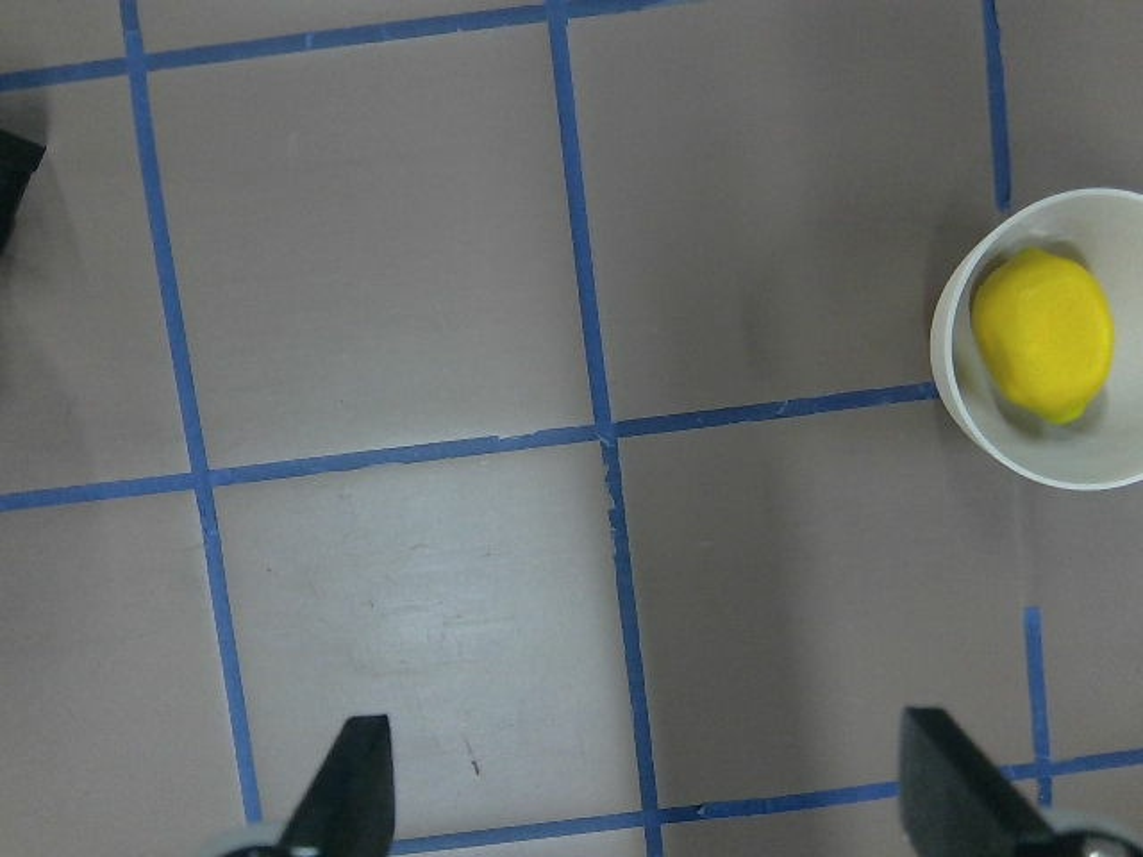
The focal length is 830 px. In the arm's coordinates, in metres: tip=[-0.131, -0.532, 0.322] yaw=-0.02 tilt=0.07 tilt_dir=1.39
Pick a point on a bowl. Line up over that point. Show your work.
Bowl: at (1093, 224)
Where the gripper would land: (596, 506)
Error right in the picture ≈ 0.265 m
Error up in the picture ≈ 0.150 m
Picture right, in the arm's axes = (cos(yaw), sin(yaw)) = (cos(-0.02), sin(-0.02)) = (1.000, -0.020)
Picture up, in the arm's axes = (-sin(yaw), cos(yaw)) = (0.020, 1.000)
Move = error right × picture right + error up × picture up = 0.265 × (1.000, -0.020) + 0.150 × (0.020, 1.000) = (0.268, 0.145) m
Target = tip + move = (-0.131, -0.532) + (0.268, 0.145) = (0.137, -0.387) m
Length of the move = √(0.268² + 0.145²) = 0.305 m
Already lined up (within 0.02 m)? 0.305 ≥ 0.02, so no
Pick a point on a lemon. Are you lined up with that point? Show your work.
Lemon: at (1042, 313)
Where the gripper would land: (596, 506)
Error right in the picture ≈ 0.231 m
Error up in the picture ≈ 0.103 m
Picture right, in the arm's axes = (cos(yaw), sin(yaw)) = (cos(-0.02), sin(-0.02)) = (1.000, -0.020)
Picture up, in the arm's axes = (-sin(yaw), cos(yaw)) = (0.020, 1.000)
Move = error right × picture right + error up × picture up = 0.231 × (1.000, -0.020) + 0.103 × (0.020, 1.000) = (0.233, 0.098) m
Target = tip + move = (-0.131, -0.532) + (0.233, 0.098) = (0.102, -0.434) m
Length of the move = √(0.233² + 0.098²) = 0.253 m
Lined up (within 0.02 m)? 0.253 ≥ 0.02, so no
